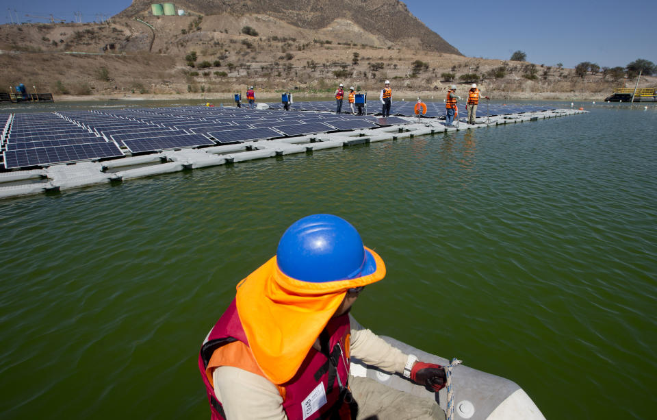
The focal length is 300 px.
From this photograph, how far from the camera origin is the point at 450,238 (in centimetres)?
655

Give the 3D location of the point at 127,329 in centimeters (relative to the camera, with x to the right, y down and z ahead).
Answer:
(-288, 172, 430)

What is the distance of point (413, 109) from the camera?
1073 inches

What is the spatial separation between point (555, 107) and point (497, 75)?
29.6m

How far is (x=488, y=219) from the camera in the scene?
7.42m

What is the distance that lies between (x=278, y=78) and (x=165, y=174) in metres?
63.4

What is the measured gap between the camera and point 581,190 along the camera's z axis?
9359 millimetres

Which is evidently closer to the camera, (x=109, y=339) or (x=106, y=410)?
(x=106, y=410)

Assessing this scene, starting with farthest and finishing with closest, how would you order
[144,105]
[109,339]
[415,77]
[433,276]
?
1. [415,77]
2. [144,105]
3. [433,276]
4. [109,339]

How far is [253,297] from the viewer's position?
164 centimetres

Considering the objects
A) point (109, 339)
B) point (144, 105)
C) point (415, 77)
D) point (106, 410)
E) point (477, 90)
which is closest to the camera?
point (106, 410)

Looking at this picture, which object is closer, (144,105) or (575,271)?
(575,271)

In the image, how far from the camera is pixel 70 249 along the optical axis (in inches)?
243

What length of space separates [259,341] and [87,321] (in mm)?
4498

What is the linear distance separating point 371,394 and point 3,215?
33.8 feet

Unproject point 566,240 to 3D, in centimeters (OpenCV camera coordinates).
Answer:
(517, 65, 650)

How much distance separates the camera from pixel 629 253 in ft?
19.6

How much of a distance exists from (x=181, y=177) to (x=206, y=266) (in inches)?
246

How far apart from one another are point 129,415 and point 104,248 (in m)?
4.09

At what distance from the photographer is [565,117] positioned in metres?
27.5

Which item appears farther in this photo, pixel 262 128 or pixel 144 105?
pixel 144 105

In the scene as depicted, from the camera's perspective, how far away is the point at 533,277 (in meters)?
5.30

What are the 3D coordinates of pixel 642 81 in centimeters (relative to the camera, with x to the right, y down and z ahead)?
(6503, -2646, 6188)
